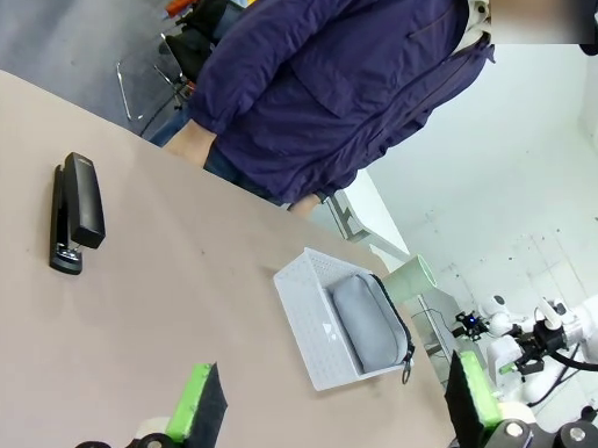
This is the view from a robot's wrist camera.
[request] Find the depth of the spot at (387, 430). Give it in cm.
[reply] Estimated at 68.3 cm.
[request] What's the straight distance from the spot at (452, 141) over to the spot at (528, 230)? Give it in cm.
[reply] Straight line: 109.9 cm.
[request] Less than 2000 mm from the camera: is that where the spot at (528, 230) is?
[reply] no
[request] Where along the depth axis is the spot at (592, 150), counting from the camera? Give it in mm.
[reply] 3125 mm or so.
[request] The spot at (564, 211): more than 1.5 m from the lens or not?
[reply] yes
